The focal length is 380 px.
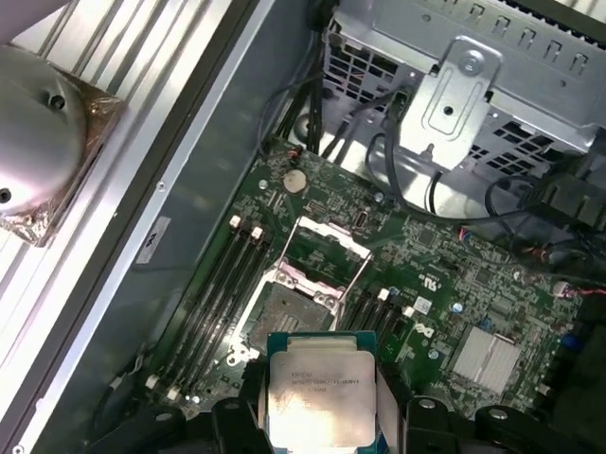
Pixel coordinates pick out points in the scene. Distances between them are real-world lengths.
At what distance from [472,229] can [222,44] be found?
25.7 centimetres

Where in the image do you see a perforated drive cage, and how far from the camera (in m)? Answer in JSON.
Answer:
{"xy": [517, 144], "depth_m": 0.278}

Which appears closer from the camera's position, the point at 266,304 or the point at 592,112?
the point at 592,112

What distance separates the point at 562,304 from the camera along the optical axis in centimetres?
31.6

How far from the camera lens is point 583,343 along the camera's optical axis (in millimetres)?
304

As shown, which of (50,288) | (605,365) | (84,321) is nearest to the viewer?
(84,321)

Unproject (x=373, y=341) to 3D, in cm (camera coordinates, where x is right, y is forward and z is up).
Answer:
(3.1, 15.8, -4.7)

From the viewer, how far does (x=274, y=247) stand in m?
0.324

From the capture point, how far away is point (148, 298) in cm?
25.6

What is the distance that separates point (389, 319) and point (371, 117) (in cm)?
17.9

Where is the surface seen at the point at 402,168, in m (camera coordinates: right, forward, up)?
(0.093, 0.341, 0.057)

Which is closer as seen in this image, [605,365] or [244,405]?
[244,405]

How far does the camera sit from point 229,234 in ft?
1.053

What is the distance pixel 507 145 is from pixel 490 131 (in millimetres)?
20

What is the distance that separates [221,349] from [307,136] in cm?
20.3

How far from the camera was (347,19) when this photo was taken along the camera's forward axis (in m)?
0.255

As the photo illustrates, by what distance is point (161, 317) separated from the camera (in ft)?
1.029

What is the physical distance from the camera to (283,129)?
348mm
